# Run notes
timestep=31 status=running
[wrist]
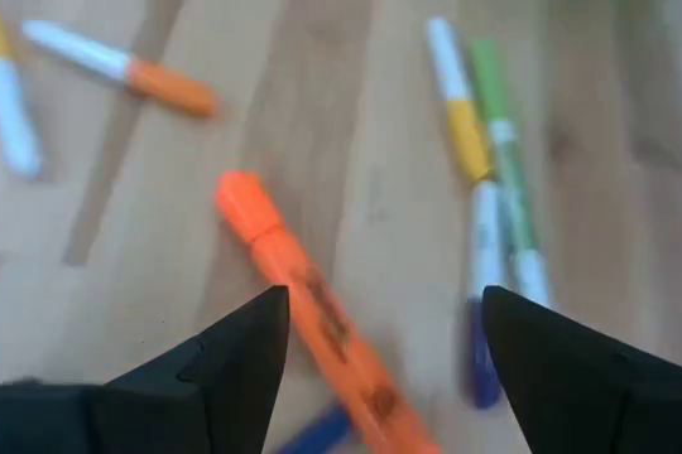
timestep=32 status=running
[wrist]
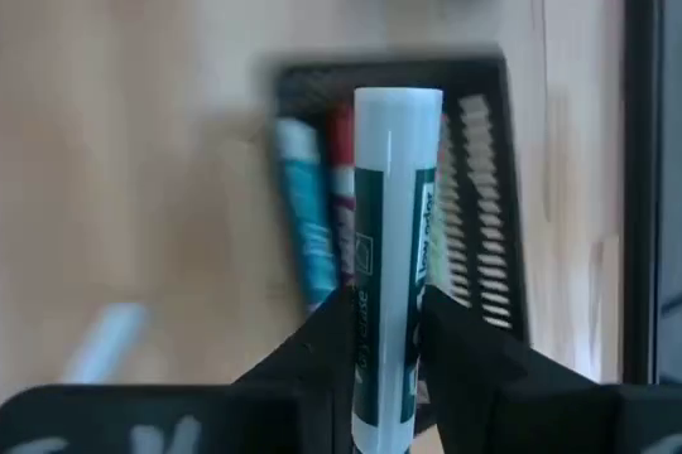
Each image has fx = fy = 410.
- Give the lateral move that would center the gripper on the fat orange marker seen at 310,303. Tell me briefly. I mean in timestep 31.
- 23 mm left.
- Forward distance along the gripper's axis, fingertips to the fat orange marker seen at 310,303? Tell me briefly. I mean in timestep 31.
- The fat orange marker seen at 310,303 is 24 mm ahead.
